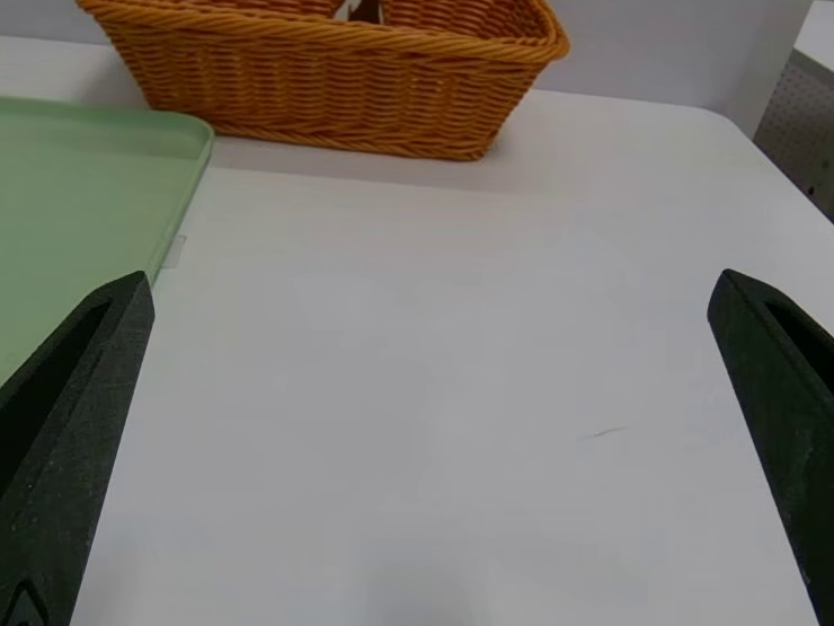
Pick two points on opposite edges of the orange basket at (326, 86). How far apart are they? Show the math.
True span ≈ 25.9 cm
Edges: (98, 24), (541, 74)
Span in the image = sqrt((541 - 98)^2 + (74 - 24)^2) = 446 px
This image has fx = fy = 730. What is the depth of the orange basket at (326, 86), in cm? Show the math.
Depth = focal length * true span / span in the image = 730 * 25.9 / 446 = 42.4 cm
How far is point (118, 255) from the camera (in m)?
0.36
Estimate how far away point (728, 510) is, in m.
0.27
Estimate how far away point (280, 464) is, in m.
0.27
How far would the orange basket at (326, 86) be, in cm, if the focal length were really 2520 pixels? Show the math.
Depth = focal length * true span / span in the image = 2520 * 25.9 / 446 = 146.3 cm
